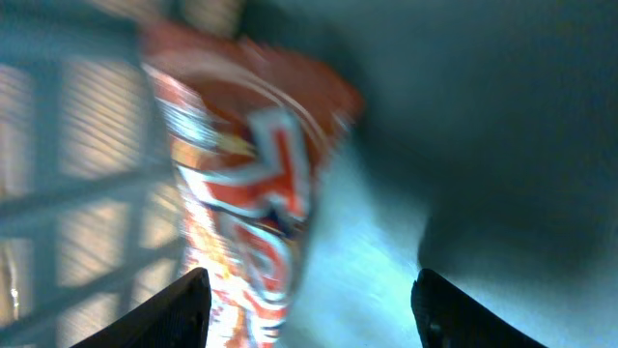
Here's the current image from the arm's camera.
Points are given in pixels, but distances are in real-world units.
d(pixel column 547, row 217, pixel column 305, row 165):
2.6 inches.
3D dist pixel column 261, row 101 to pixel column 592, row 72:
3.0 inches.
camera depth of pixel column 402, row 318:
4.4 inches.
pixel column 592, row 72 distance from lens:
2.8 inches.
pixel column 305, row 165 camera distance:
3.2 inches.
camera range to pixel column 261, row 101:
2.9 inches.
